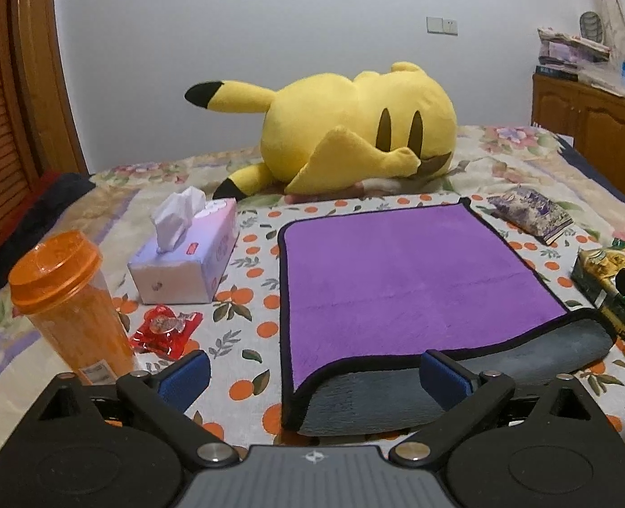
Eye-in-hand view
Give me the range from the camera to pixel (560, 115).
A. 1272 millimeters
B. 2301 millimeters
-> A
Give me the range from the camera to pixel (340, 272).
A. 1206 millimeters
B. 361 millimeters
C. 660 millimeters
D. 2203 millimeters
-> B
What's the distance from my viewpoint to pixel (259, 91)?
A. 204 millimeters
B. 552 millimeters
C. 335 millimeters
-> B
